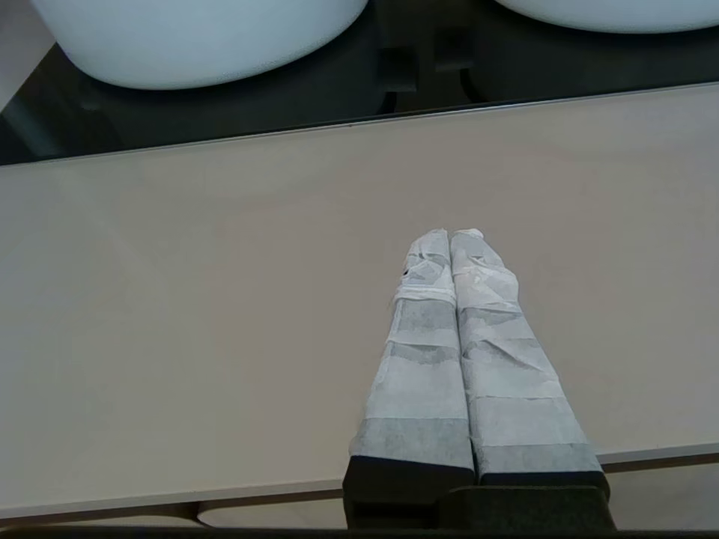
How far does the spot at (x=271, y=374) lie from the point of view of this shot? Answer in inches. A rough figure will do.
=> 10
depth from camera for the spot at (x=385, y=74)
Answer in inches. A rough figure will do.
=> 17
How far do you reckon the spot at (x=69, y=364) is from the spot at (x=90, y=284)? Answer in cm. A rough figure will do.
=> 6
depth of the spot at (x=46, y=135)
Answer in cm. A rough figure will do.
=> 45
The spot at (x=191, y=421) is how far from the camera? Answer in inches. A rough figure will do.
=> 10
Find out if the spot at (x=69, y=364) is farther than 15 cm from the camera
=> Yes.
